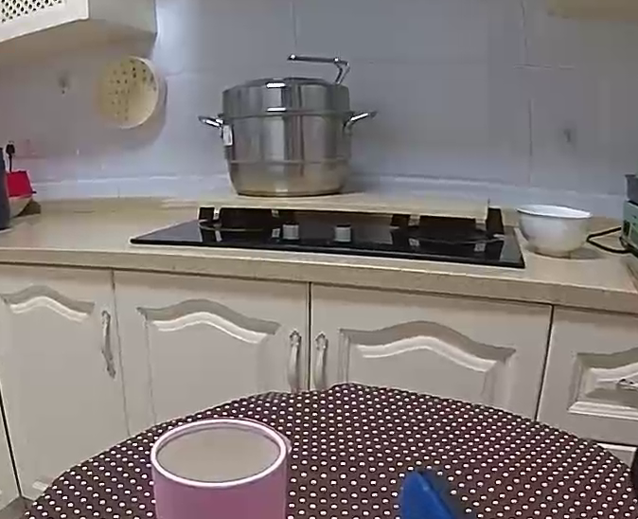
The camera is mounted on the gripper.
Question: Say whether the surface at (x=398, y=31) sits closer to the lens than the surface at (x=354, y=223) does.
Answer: Nope.

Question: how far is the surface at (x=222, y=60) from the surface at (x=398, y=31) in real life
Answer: 18.4in.

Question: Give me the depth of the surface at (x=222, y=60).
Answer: 57.4in.

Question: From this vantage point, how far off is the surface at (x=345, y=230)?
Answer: 39.5in.

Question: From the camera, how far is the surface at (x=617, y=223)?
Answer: 48.9in.

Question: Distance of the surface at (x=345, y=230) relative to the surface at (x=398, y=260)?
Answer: 4.7in.

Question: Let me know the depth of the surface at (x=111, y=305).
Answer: 41.8in.

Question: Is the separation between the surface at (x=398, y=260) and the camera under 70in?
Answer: Yep.

